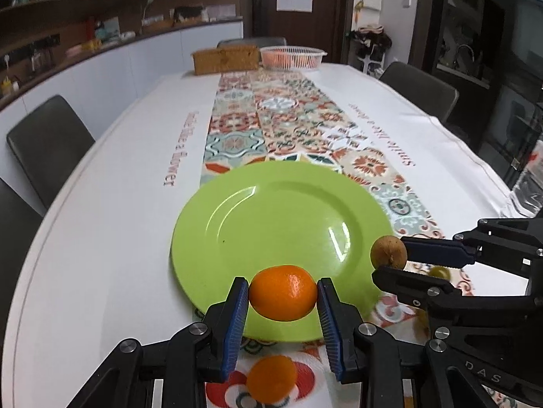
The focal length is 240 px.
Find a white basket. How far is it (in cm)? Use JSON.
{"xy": [275, 56], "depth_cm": 76.0}
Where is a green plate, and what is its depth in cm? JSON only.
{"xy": [262, 215], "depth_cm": 26.0}
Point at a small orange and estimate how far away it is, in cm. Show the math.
Position in the image: (284, 293)
Edge pixels: (282, 265), (282, 321)
Span in the image = 321 - 265 = 56 px
Real span ~ 2.7 cm
Depth = focal length * real span / span in the image = 240 * 2.7 / 56 = 11.6 cm
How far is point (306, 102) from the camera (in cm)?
52.3
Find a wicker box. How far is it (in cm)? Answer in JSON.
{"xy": [231, 58], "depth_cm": 74.1}
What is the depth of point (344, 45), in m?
1.755
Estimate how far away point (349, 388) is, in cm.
14.8
